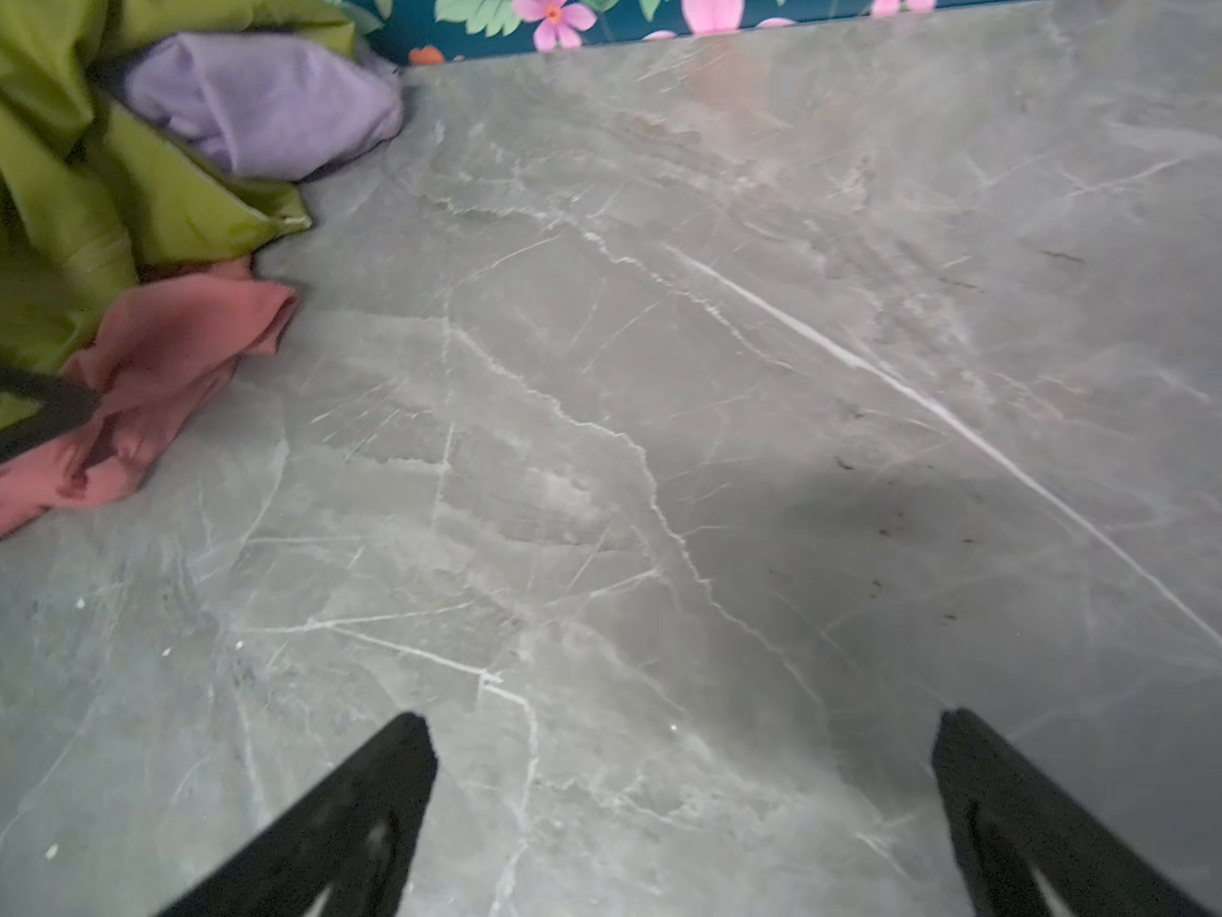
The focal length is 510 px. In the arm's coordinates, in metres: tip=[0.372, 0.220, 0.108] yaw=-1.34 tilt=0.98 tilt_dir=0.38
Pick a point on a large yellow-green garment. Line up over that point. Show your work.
Large yellow-green garment: pixel (74, 199)
Spot straight below the gripper: (737, 737)
Offset right in the picture ~ -0.341 m
Offset up in the picture ~ 0.246 m
Picture right, in the arm's axes = (cos(yaw), sin(yaw)) = (cos(-1.34), sin(-1.34)) = (0.229, -0.973)
Picture up, in the arm's axes = (-sin(yaw), cos(yaw)) = (0.973, 0.229)
Move = offset right * picture right + offset up * picture up = -0.341 * (0.229, -0.973) + 0.246 * (0.973, 0.229) = (0.161, 0.388) m
Goal = tip + move = (0.372, 0.220) + (0.161, 0.388) = (0.533, 0.608) m
Distance to move = sqrt(0.161**2 + 0.388**2) = 0.420 m
Lined up to begin with (within 0.02 m)? 0.420 >= 0.02, so no
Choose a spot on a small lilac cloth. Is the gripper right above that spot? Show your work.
Small lilac cloth: pixel (273, 106)
Spot straight below the gripper: (737, 737)
Offset right in the picture ~ -0.261 m
Offset up in the picture ~ 0.325 m
Picture right, in the arm's axes = (cos(yaw), sin(yaw)) = (cos(-1.34), sin(-1.34)) = (0.229, -0.973)
Picture up, in the arm's axes = (-sin(yaw), cos(yaw)) = (0.973, 0.229)
Move = offset right * picture right + offset up * picture up = -0.261 * (0.229, -0.973) + 0.325 * (0.973, 0.229) = (0.256, 0.328) m
Goal = tip + move = (0.372, 0.220) + (0.256, 0.328) = (0.628, 0.548) m
Distance to move = sqrt(0.256**2 + 0.328**2) = 0.416 m
Lined up (within 0.02 m)? 0.416 >= 0.02, so no
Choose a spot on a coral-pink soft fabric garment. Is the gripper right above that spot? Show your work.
Coral-pink soft fabric garment: pixel (176, 335)
Spot straight below the gripper: (737, 737)
Offset right in the picture ~ -0.291 m
Offset up in the picture ~ 0.183 m
Picture right, in the arm's axes = (cos(yaw), sin(yaw)) = (cos(-1.34), sin(-1.34)) = (0.229, -0.973)
Picture up, in the arm's axes = (-sin(yaw), cos(yaw)) = (0.973, 0.229)
Move = offset right * picture right + offset up * picture up = -0.291 * (0.229, -0.973) + 0.183 * (0.973, 0.229) = (0.111, 0.325) m
Goal = tip + move = (0.372, 0.220) + (0.111, 0.325) = (0.483, 0.545) m
Distance to move = sqrt(0.111**2 + 0.325**2) = 0.343 m
Lined up (within 0.02 m)? 0.343 >= 0.02, so no
